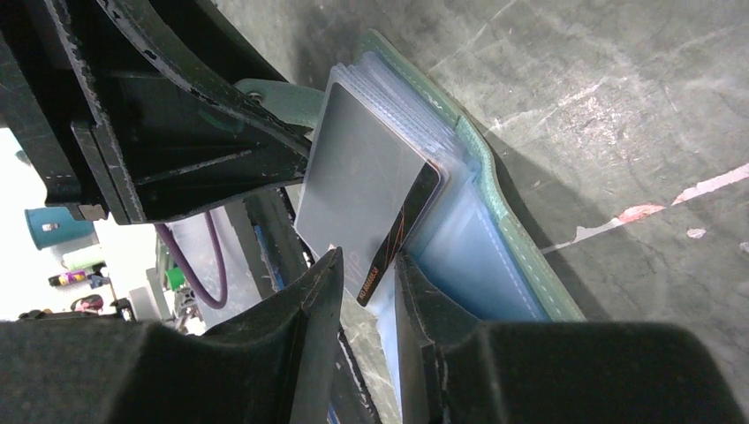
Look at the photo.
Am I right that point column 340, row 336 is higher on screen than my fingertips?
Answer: no
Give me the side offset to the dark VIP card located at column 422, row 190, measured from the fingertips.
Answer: right: 0.8 inches
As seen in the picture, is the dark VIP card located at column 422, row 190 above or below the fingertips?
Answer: above
